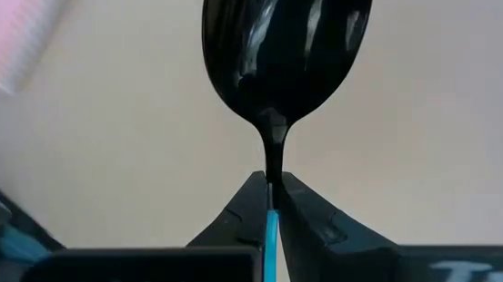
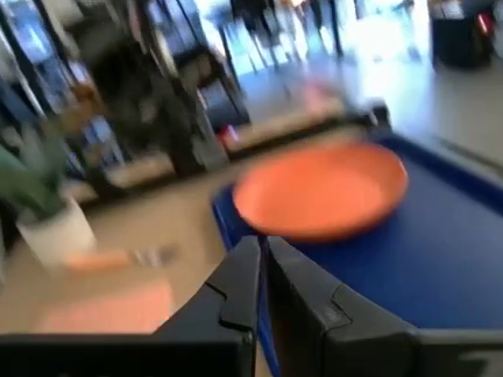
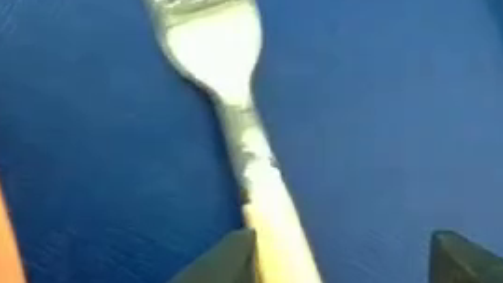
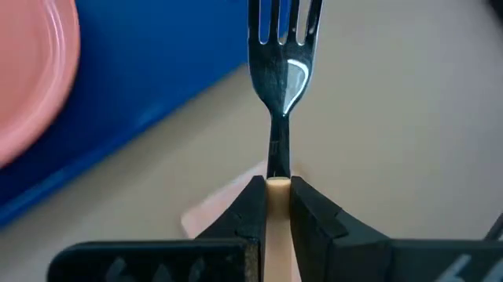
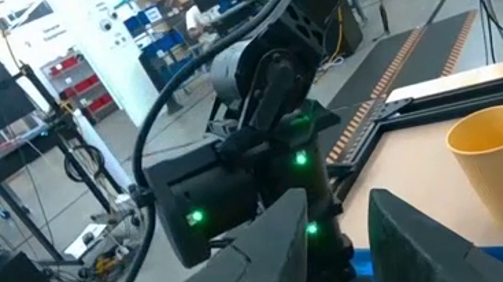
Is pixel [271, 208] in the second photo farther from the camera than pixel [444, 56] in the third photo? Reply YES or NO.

YES

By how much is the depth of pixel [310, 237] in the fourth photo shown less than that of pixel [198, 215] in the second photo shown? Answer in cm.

43.6

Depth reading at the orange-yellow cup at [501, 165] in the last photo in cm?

37.7

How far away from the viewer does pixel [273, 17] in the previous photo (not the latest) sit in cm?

10.0

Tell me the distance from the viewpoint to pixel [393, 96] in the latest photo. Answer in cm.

85.8

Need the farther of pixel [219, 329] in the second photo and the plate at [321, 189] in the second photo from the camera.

plate at [321, 189] in the second photo

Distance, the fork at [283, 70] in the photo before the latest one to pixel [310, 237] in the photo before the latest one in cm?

6.3

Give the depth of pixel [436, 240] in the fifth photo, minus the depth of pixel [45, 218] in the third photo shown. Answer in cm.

-6.8

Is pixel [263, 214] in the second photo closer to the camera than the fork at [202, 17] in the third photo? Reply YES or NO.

NO

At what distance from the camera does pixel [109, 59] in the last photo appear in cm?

497.3

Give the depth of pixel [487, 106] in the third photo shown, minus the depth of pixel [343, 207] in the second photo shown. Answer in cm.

-28.5

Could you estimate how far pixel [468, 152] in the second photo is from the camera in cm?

181.3

